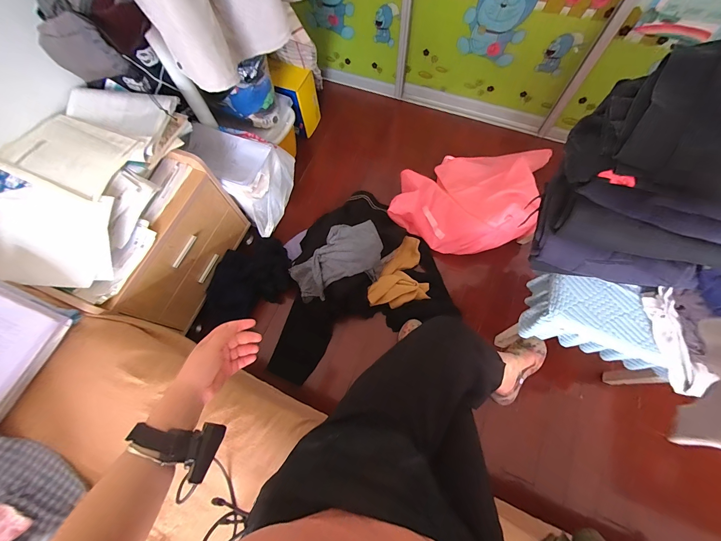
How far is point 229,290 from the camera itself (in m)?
1.180

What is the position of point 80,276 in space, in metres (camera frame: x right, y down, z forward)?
(-0.871, 0.019, 0.945)

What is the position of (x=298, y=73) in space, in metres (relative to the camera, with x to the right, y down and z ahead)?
(-0.251, -0.793, 1.222)

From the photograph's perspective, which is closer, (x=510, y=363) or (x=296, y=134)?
(x=510, y=363)

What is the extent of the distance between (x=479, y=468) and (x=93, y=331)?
2.899 ft

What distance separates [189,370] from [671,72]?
0.870 m

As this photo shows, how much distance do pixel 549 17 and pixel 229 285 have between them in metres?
1.522

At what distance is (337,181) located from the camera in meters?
1.532

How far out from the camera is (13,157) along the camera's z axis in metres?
0.795

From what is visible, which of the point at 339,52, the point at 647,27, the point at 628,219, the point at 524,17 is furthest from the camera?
the point at 339,52

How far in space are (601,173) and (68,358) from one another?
112.0cm

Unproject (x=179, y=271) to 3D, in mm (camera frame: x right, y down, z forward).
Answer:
(-573, 4, 961)

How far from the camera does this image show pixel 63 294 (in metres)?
0.736

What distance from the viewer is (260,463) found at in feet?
1.943

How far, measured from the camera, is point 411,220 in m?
1.205

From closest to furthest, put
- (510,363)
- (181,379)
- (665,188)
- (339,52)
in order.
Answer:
(181,379) → (665,188) → (510,363) → (339,52)

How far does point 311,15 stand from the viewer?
1194 millimetres

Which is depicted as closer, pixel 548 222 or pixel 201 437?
pixel 201 437

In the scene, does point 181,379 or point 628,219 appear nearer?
point 181,379

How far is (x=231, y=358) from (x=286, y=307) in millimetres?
761

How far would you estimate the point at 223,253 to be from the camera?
114.9cm

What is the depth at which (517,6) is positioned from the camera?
1079 mm

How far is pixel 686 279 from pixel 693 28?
88.5cm
